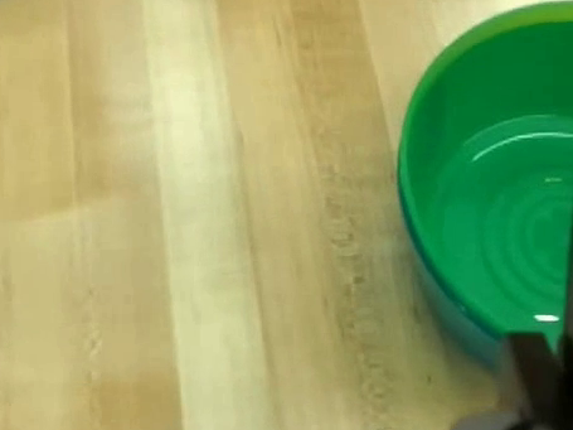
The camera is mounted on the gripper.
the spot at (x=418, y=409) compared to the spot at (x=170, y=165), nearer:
the spot at (x=418, y=409)
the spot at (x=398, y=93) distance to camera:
34.1 cm
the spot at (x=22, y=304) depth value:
30.2 cm
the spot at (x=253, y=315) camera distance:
30.0 cm
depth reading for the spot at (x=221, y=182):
32.4 cm
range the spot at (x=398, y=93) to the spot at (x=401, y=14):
3.7 cm
